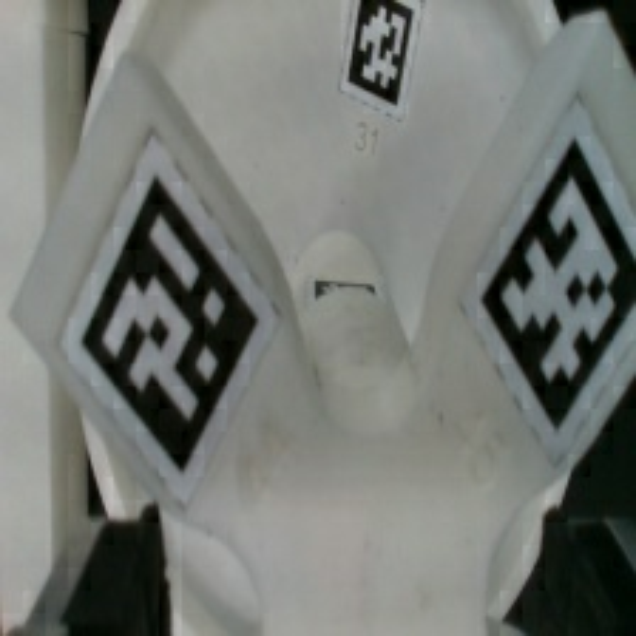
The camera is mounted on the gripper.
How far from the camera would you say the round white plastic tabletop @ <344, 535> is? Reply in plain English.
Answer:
The camera is 3.1 inches from the round white plastic tabletop @ <344, 535>.
